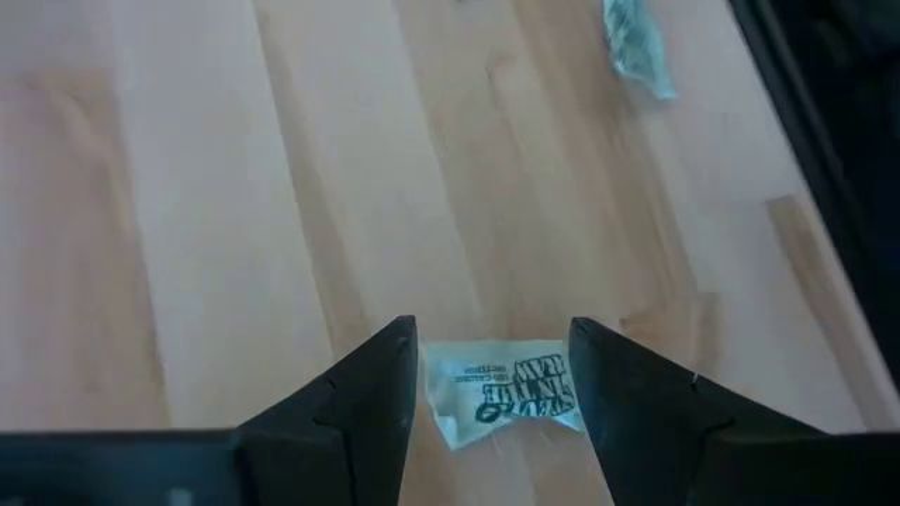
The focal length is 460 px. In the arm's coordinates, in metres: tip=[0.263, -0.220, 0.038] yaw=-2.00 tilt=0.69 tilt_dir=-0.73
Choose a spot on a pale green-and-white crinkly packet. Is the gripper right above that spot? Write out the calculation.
Pale green-and-white crinkly packet: pixel (498, 381)
Where the gripper would land: (468, 347)
Offset right in the picture ≈ 0.009 m
Offset up in the picture ≈ -0.009 m
Picture right, in the arm's axes = (cos(yaw), sin(yaw)) = (cos(-2.00), sin(-2.00)) = (-0.416, -0.909)
Picture up, in the arm's axes = (-sin(yaw), cos(yaw)) = (0.909, -0.416)
Move = offset right × picture right + offset up × picture up = 0.009 × (-0.416, -0.909) + (-0.009) × (0.909, -0.416) = (-0.012, -0.004) m
Target = tip + move = (0.263, -0.220) + (-0.012, -0.004) = (0.251, -0.224) m
Length of the move = √((-0.012)² + (-0.004)²) = 0.013 m
Lined up (within 0.02 m)? 0.013 < 0.02, so yes
